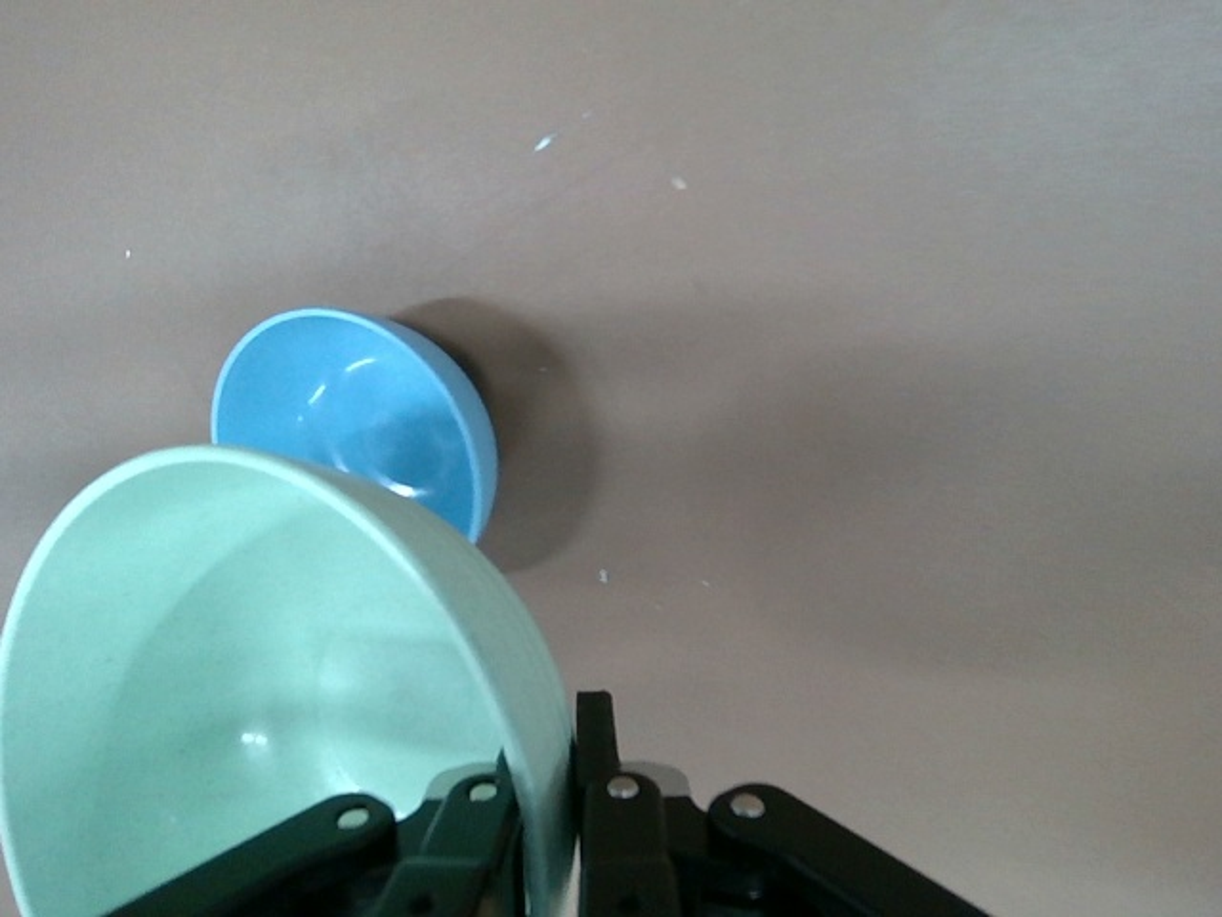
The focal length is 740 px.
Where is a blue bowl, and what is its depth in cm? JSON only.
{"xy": [340, 390], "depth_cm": 34.1}
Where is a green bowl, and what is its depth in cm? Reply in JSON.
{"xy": [249, 639], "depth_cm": 18.7}
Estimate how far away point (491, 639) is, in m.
0.123
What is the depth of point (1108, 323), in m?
0.256
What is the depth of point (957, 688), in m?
0.315
